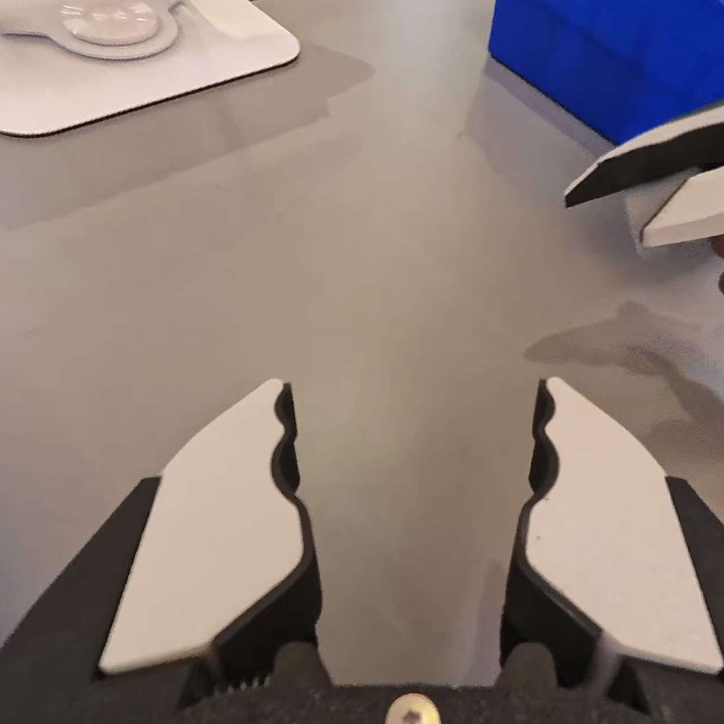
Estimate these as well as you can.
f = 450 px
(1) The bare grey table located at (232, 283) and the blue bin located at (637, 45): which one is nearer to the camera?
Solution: the bare grey table
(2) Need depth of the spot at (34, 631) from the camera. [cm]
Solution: 6.5 centimetres
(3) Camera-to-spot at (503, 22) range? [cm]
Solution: 39.6 centimetres
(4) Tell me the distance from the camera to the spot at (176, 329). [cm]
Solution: 24.4 centimetres
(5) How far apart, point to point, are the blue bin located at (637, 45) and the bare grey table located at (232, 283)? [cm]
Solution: 32.0 centimetres
